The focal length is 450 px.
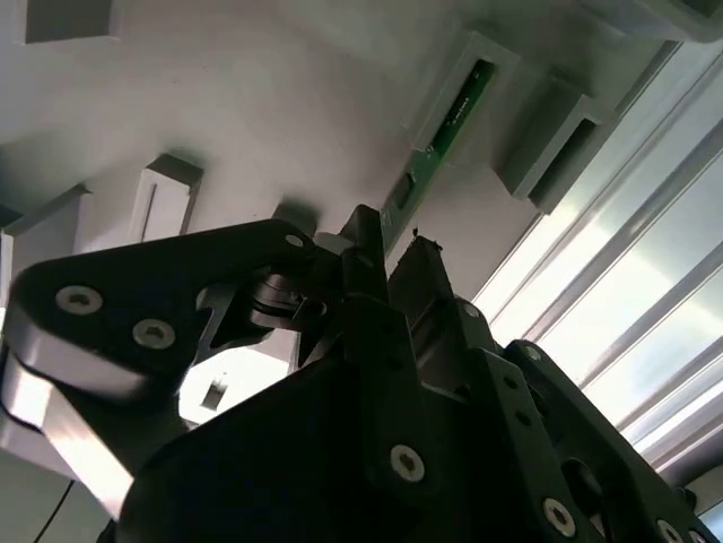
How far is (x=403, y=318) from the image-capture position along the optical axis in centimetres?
10.0

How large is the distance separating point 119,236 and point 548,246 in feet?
0.580

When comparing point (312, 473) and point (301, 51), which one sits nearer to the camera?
point (312, 473)

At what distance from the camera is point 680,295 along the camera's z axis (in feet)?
0.636

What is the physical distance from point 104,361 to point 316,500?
3.7 centimetres

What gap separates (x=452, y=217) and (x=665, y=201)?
8.3cm

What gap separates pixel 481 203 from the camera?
0.553 ft

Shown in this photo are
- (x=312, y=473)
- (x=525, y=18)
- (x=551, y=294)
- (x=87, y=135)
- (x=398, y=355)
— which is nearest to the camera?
(x=312, y=473)

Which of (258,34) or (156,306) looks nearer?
(156,306)

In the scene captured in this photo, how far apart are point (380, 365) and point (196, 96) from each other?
0.120m

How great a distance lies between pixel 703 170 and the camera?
16.5cm

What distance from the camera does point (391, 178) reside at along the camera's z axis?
0.165m

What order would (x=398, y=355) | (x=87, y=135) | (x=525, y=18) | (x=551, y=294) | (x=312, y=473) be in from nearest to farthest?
(x=312, y=473) < (x=398, y=355) < (x=525, y=18) < (x=87, y=135) < (x=551, y=294)

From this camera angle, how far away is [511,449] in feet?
0.244

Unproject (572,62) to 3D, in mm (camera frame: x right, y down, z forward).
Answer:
(68, -66, 143)

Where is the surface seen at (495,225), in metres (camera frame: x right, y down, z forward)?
(0.053, -0.016, 0.174)

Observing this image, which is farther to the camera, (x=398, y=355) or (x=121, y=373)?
(x=398, y=355)

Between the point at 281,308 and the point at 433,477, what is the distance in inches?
2.25

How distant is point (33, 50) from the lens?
147 mm

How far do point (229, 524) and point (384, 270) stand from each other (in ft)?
0.247

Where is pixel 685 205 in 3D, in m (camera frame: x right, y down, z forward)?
(0.126, -0.024, 0.172)

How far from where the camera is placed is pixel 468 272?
0.186m

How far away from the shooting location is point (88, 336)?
0.066 meters
